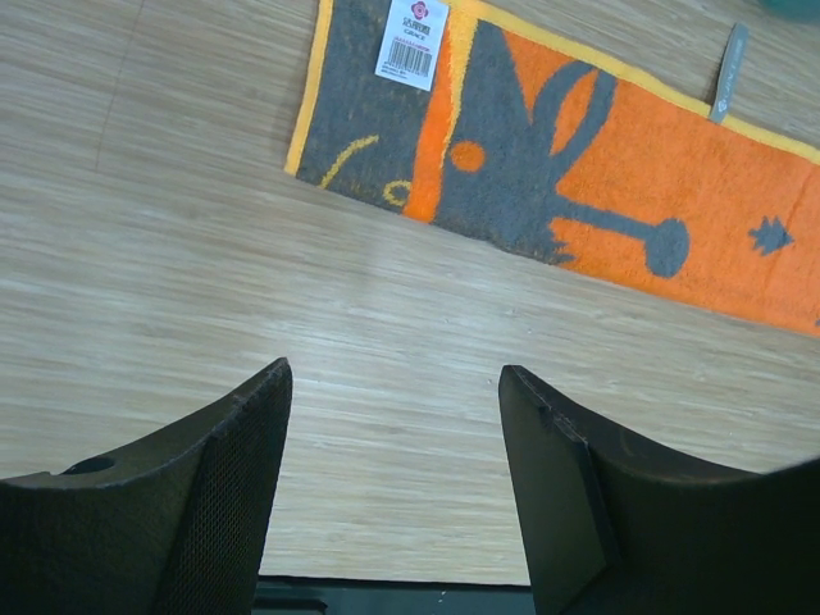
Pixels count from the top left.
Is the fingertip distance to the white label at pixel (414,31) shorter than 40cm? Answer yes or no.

yes

